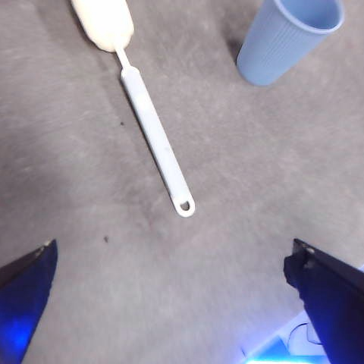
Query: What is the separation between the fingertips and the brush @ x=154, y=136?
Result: about 224 millimetres
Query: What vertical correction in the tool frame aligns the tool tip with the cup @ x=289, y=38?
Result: up: 86 millimetres
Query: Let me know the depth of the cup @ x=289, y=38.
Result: about 347 millimetres
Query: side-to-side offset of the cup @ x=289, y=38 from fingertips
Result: right: 114 millimetres
